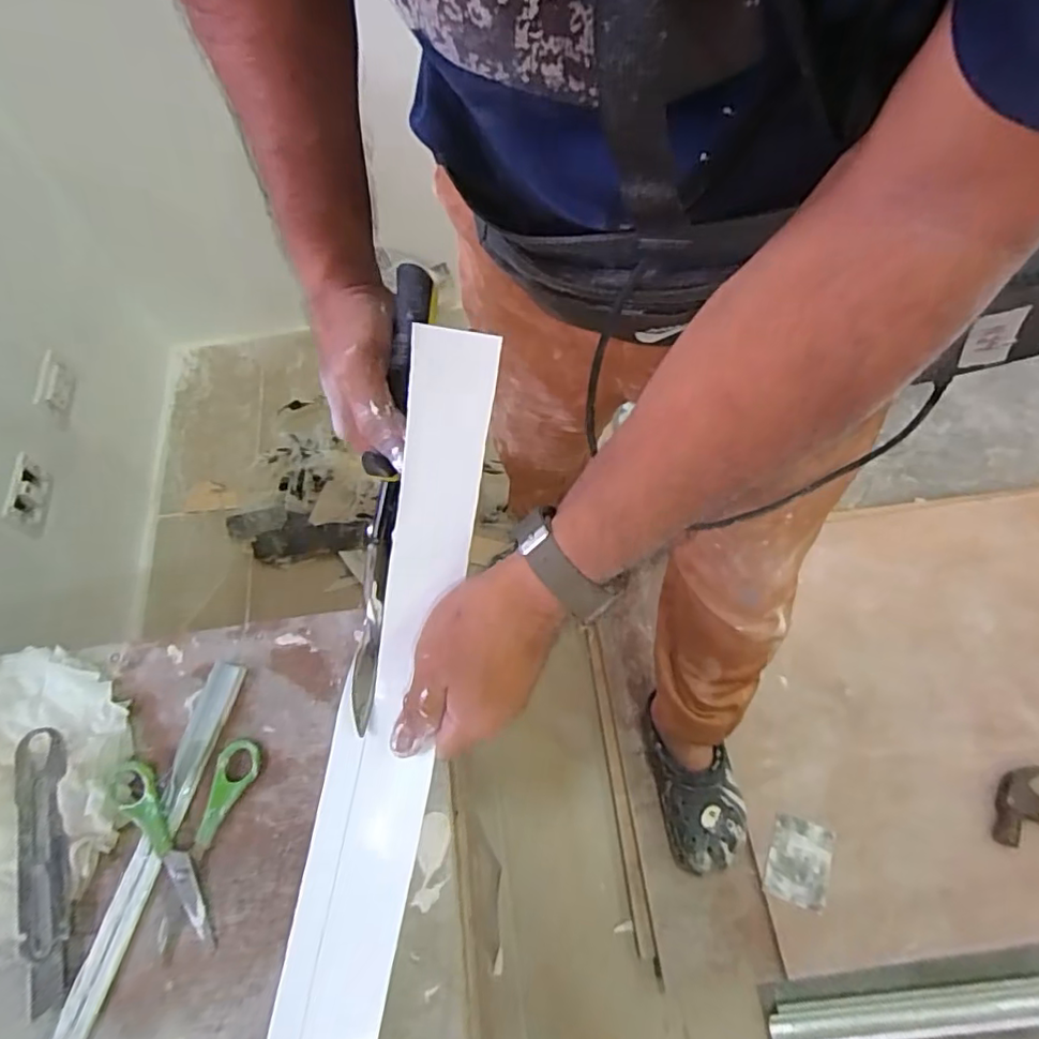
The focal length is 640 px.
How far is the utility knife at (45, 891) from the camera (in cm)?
38.9
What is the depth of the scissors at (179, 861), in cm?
39.8
